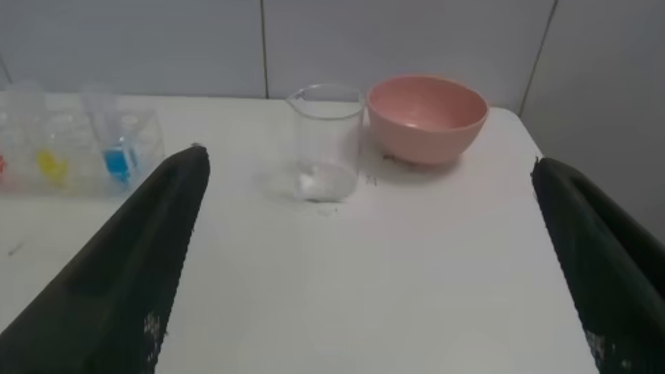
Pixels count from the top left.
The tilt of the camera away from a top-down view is 52 degrees.
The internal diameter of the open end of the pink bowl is 143 mm.
